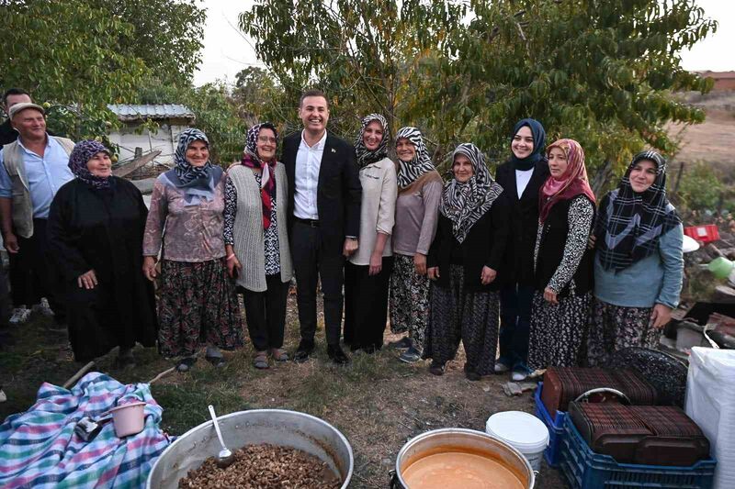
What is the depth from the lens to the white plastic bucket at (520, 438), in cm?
226.0
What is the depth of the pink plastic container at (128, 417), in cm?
224.2
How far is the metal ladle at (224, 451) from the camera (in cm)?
201.6
